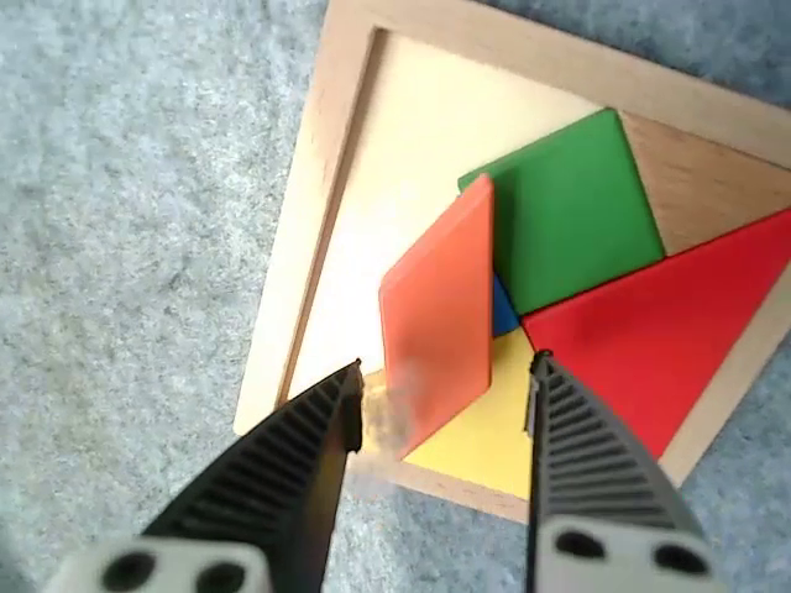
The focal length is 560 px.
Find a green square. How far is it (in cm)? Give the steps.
Pixel: (569, 210)
Opposite edges: (534, 142), (598, 284)
Apparent span = sqrt((598 - 534)^2 + (284 - 142)^2) = 156 px
Real span ≈ 3.5 cm
Depth = focal length * real span / apparent span = 560 * 3.5 / 156 = 12.6 cm
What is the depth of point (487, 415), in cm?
14.3
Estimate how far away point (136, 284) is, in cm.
15.0
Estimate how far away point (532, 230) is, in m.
0.124
